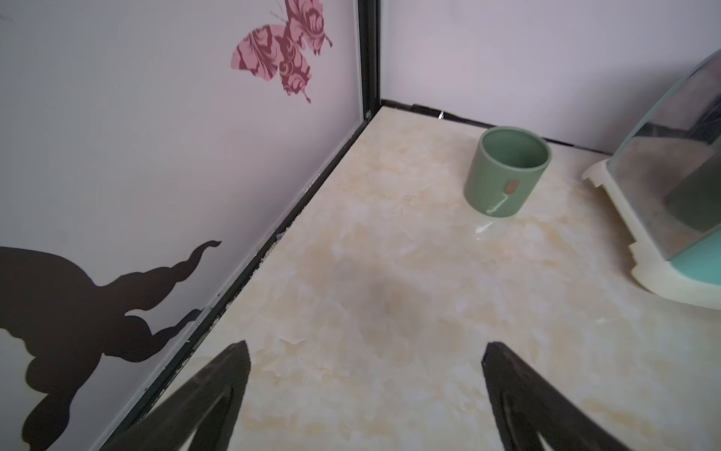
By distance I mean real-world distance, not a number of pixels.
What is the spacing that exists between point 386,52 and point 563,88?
0.31m

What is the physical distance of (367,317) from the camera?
0.27 meters

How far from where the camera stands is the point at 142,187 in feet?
0.73

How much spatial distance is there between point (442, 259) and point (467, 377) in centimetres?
11.4

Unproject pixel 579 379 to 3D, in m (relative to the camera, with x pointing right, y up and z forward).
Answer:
(0.192, -0.136, 0.224)

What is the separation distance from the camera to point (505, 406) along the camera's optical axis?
0.08m

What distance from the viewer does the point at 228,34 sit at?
250 millimetres

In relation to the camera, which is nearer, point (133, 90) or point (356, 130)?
point (133, 90)

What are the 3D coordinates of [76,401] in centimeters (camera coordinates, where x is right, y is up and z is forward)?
(-26.3, -15.9, 23.2)

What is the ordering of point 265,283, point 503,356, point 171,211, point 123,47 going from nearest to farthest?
1. point 503,356
2. point 123,47
3. point 171,211
4. point 265,283

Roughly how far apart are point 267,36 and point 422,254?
0.986 ft

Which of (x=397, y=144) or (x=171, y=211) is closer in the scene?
(x=171, y=211)

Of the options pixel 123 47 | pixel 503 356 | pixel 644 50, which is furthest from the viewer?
pixel 644 50

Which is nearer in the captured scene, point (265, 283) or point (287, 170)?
point (265, 283)

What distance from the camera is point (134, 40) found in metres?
0.19

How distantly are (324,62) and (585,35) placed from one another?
0.38 m

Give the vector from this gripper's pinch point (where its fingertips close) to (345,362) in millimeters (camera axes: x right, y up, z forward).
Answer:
(-17, -81, 146)

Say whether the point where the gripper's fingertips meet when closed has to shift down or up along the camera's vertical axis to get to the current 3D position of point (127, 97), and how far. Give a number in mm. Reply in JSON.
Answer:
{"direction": "up", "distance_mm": 136}

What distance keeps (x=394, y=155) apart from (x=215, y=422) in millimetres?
388

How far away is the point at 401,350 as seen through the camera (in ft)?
0.80

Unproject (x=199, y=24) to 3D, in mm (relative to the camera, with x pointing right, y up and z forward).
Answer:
(-146, 159, 223)

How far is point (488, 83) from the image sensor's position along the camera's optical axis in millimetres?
449

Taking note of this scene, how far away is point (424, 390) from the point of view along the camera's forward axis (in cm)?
22.5

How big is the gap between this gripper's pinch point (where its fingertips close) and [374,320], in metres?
0.18

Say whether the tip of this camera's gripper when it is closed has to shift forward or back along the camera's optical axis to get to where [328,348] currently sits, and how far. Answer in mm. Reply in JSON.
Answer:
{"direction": "forward", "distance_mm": 154}

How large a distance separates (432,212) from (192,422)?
315 mm

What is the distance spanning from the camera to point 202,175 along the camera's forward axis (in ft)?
0.89
